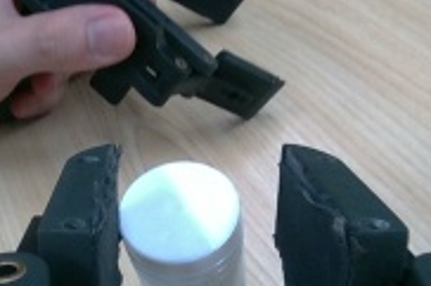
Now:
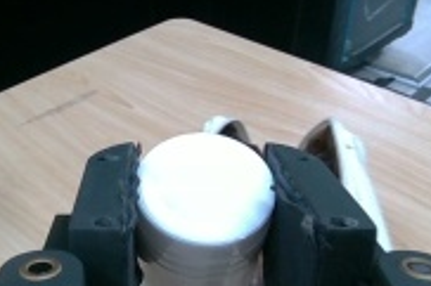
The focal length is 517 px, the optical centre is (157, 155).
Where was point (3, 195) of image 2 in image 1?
[306, 16]
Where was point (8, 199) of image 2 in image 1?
[314, 23]
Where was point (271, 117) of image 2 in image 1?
out of view
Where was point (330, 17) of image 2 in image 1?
out of view
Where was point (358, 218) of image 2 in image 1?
on the gripper
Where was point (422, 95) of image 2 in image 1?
out of view
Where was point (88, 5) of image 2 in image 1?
out of view
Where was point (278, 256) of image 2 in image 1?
on the gripper
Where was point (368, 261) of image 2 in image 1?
on the gripper
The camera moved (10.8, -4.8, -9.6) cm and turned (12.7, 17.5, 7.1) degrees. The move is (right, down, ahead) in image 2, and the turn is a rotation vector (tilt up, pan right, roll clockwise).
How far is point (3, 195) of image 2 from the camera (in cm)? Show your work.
Same point in image 1: (306, 16)
Lens distortion: small
With the camera's turn undone = (306, 16) rotated by (-12.7, -17.5, -7.1) degrees = (132, 130)
Parallax in x = 132 - 3 = 129 px
Pixels from centre = 132 - 157 = -25 px
Depth = (focal length · move right - pixels from centre · move ahead) / parallax = (517 · 10.8 - (-25) · (-9.6)) / 129 = (5583.6 - 240) / 129 = 5343.6 / 129 = 41.4 cm
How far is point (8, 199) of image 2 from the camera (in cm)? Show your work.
Same point in image 1: (314, 23)
Lens distortion: small
With the camera's turn undone = (314, 23) rotated by (-12.7, -17.5, -7.1) degrees = (140, 136)
Parallax in x = 140 - 8 = 132 px
Pixels from centre = 140 - 157 = -17 px
Depth = (focal length · move right - pixels from centre · move ahead) / parallax = (517 · 10.8 - (-17) · (-9.6)) / 132 = (5583.6 - 163.2) / 132 = 5420.4 / 132 = 41.1 cm
